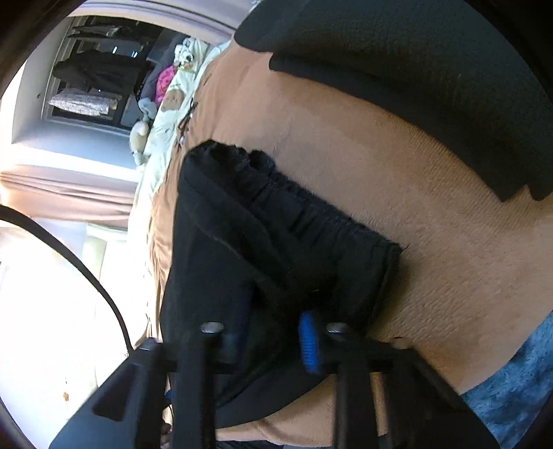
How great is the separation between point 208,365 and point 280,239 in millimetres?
84

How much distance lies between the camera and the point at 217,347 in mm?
72

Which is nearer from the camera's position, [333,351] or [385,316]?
[333,351]

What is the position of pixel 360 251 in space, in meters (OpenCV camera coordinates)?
(0.043, 0.007, 0.105)

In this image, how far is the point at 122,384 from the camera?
0.048 metres

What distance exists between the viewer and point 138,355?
0.198 feet

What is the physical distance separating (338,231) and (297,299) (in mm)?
42

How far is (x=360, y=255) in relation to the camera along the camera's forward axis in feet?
0.342

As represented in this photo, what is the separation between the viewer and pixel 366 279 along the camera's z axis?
9.8 cm

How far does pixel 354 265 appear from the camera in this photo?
0.105 meters

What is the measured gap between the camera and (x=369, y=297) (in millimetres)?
95

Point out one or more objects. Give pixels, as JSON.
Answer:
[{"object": "gathered elastic waistband", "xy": [297, 207]}]

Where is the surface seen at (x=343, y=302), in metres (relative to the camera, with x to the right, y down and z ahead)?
(0.035, 0.032, 0.103)

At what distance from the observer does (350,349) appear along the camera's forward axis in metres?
0.066

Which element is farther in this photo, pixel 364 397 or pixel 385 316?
pixel 385 316

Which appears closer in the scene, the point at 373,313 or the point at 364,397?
the point at 364,397

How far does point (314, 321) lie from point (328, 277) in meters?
0.029
